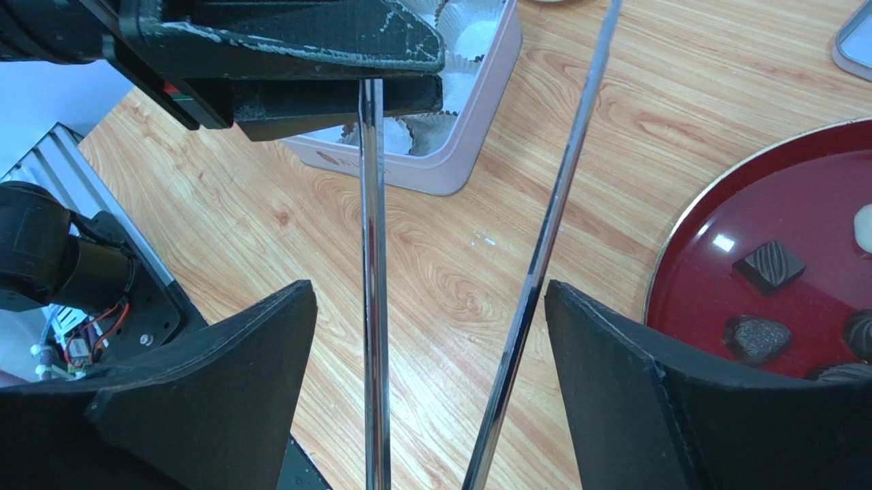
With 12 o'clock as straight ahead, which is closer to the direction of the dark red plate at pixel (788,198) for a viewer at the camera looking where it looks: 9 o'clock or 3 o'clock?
3 o'clock
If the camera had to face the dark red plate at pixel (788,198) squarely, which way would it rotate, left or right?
right
